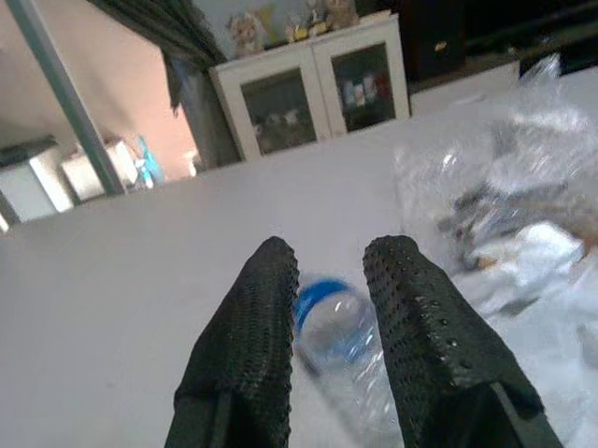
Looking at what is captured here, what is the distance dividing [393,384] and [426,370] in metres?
0.017

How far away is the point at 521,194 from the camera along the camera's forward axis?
283mm

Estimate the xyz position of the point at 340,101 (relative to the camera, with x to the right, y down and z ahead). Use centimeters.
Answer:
(13.0, -40.3, 126.8)

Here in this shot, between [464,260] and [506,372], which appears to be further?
[464,260]

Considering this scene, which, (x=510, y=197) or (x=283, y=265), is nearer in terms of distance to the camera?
(x=283, y=265)

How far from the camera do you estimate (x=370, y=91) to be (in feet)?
4.285

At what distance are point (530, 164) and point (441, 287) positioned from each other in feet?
0.927

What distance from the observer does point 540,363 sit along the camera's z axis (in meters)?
0.198

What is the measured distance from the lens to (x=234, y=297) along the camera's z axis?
7.4 centimetres

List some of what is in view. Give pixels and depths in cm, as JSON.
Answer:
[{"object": "blue cap", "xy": [312, 295], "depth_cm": 24.1}]

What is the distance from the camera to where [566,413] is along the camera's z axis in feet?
0.580

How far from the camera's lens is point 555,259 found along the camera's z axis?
0.225 meters

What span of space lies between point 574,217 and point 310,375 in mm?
215

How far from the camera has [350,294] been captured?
24.2cm

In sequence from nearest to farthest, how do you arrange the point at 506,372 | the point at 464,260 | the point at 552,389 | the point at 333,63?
the point at 506,372
the point at 552,389
the point at 464,260
the point at 333,63

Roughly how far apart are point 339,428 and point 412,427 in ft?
0.497

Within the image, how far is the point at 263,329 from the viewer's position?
0.065 metres

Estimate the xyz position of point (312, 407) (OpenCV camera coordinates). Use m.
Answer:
(0.006, 0.105, 0.215)
